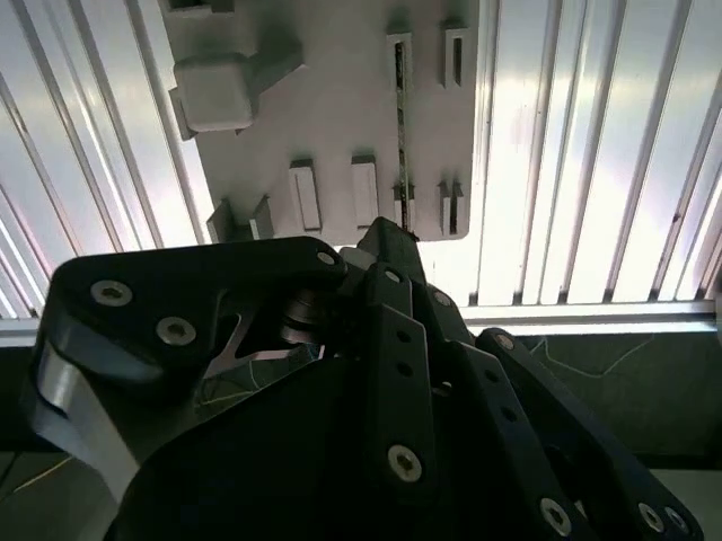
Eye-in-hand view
(1) Distance between the ribbed table near x=586, y=148 and the point at x=619, y=88 please
Solution: around 1.7 inches
(2) For this image, determine the depth of the ribbed table near x=586, y=148.
Solution: around 13.0 inches
(3) Please tell me the depth of the point at x=619, y=88 as seen from the camera.
Solution: around 12.1 inches
(4) ok so the point at x=715, y=317 and the point at x=372, y=428, which one is further away from the camera in this shot
Solution: the point at x=715, y=317
(5) Estimate the extra distance from the camera to the point at x=564, y=255 compared with the point at x=363, y=100.
Solution: around 2.6 inches
